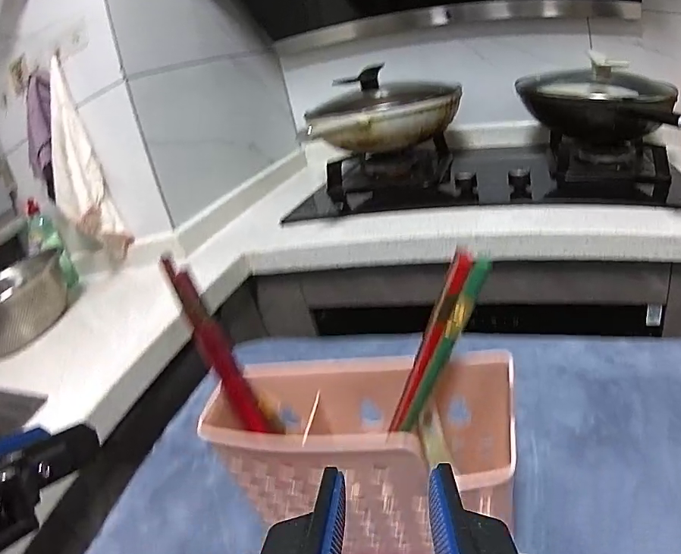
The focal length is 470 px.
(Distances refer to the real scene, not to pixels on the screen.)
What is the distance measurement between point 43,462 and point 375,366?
0.199 metres

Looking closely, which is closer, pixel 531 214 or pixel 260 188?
pixel 531 214

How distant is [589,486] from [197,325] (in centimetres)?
31.7

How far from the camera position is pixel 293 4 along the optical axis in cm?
99.8

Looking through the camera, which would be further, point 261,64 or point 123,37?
point 261,64

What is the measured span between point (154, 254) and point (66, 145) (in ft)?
0.937

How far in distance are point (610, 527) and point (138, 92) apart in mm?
897

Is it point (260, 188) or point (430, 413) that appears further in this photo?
point (260, 188)

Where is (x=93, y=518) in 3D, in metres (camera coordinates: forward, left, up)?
(0.456, 0.308, -0.271)

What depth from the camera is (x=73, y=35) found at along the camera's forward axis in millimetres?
688

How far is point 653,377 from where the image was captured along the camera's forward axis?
38.4 centimetres

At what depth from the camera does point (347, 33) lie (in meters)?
1.058

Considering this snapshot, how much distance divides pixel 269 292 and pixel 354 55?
2.297 feet

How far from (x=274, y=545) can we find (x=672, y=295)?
709 millimetres

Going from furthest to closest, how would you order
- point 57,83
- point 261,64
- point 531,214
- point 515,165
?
point 261,64, point 515,165, point 57,83, point 531,214

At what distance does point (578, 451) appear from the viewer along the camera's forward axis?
1.108 feet

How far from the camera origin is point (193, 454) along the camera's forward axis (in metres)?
0.456

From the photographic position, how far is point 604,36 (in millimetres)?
893

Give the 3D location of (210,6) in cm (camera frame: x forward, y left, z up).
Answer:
(91.6, 30.2, 62.6)

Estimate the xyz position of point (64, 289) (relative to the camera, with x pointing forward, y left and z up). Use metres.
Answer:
(0.797, 0.531, 0.000)

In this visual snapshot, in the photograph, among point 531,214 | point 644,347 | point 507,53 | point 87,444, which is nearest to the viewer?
point 87,444

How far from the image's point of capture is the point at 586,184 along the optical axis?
0.736 m

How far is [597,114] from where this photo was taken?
2.241 feet
